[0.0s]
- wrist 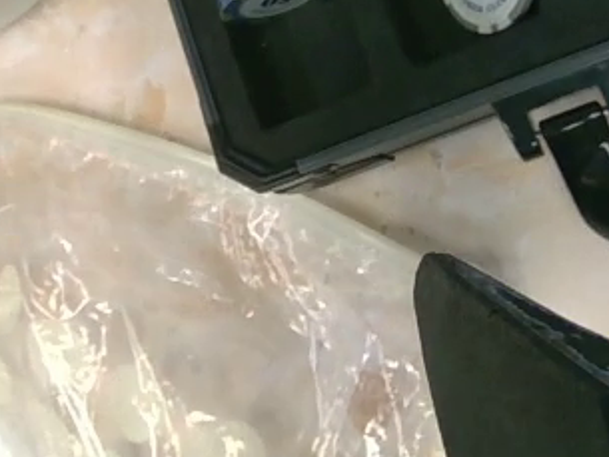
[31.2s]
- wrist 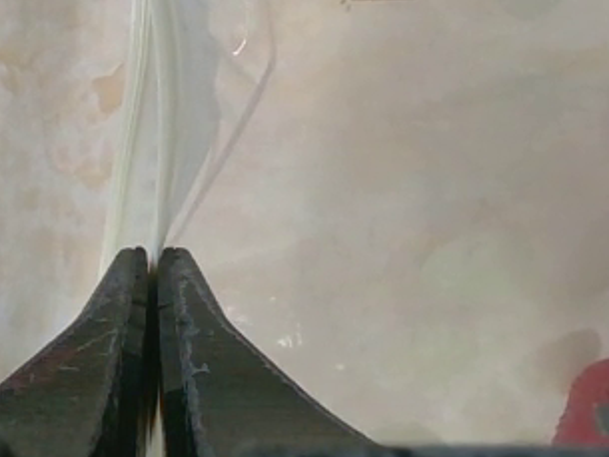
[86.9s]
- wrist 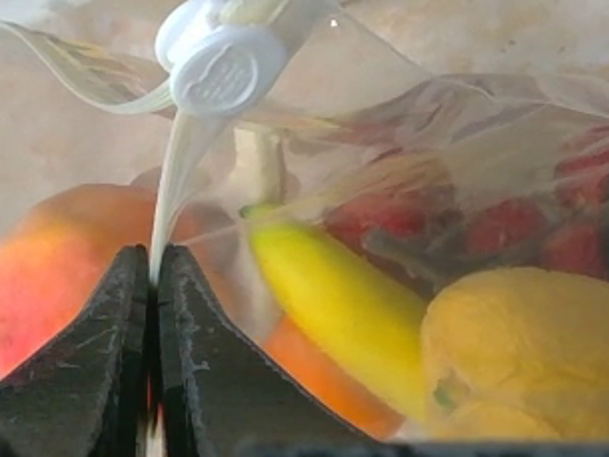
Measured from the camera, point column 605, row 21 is 13.8 in away.
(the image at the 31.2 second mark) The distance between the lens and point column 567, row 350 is 12.9 in.
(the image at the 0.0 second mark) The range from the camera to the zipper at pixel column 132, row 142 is 14.0 in.
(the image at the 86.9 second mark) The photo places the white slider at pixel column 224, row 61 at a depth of 4.6 in.
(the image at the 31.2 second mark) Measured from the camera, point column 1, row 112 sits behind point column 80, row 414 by 19.6 in.
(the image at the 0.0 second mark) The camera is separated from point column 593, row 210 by 11.1 in.
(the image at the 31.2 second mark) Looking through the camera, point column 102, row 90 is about 20.2 in away.
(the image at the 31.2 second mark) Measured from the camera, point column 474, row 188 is 13.6 in away.
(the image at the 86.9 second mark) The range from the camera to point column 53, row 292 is 9.4 in.
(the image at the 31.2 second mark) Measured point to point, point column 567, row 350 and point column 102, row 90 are 12.2 in apart.
